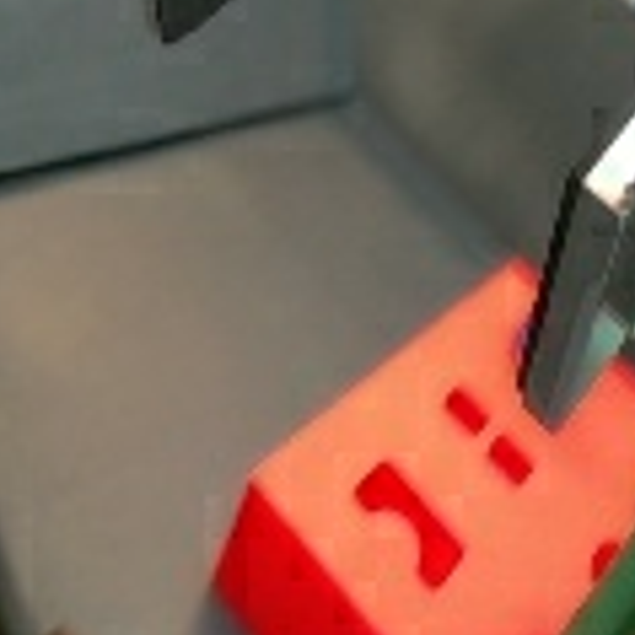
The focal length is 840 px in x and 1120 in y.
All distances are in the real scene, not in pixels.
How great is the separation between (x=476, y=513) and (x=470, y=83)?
0.309 metres

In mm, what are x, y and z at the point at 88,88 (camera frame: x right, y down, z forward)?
(-123, -92, 452)

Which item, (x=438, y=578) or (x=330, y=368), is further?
(x=330, y=368)

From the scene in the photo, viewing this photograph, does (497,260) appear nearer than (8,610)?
No

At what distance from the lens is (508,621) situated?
30.9 centimetres

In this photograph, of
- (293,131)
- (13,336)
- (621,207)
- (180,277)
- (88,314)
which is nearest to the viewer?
(621,207)

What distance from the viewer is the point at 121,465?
345 mm

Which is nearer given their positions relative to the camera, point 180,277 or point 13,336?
point 13,336

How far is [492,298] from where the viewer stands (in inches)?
17.22

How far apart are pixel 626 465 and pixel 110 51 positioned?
31.5 cm

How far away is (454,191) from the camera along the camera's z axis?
1.959 ft

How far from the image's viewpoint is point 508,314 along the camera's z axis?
1.426 ft

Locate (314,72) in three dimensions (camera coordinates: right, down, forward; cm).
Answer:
(-0.2, -12.9, 59.2)

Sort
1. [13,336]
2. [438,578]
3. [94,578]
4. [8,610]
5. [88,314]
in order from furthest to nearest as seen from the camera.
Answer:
[88,314] → [13,336] → [438,578] → [94,578] → [8,610]

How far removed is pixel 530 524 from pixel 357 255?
0.196 meters

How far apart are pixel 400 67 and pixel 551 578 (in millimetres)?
353

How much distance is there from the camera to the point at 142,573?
1.047ft

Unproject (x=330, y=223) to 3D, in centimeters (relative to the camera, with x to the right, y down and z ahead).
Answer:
(0.8, -4.3, 51.5)

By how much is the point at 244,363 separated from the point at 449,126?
0.253m

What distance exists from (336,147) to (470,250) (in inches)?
4.13

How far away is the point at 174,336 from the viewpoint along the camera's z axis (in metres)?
0.402

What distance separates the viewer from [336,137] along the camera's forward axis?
581mm

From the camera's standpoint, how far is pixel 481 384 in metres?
0.389
